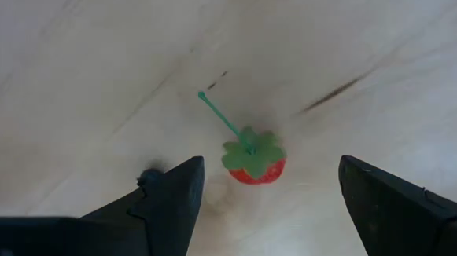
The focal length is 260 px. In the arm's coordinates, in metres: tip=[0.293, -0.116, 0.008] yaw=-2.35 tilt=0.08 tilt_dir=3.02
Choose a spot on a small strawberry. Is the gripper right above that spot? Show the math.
Small strawberry: pixel (255, 161)
Where the gripper would land: (264, 167)
Gap right in the image ~ -0.004 m
Gap up in the image ~ 0.004 m
Image right, in the arm's axes = (cos(yaw), sin(yaw)) = (cos(-2.35), sin(-2.35)) = (-0.703, -0.711)
Image up, in the arm's axes = (-sin(yaw), cos(yaw)) = (0.711, -0.703)
Move = gap right * image right + gap up * image up = -0.004 * (-0.703, -0.711) + 0.004 * (0.711, -0.703) = (0.006, 0.000) m
New position = tip + move = (0.293, -0.116) + (0.006, 0.000) = (0.299, -0.116) m
Distance to move = sqrt(0.006**2 + 0.000**2) = 0.006 m
Lined up (within 0.02 m)? 0.006 < 0.02, so yes
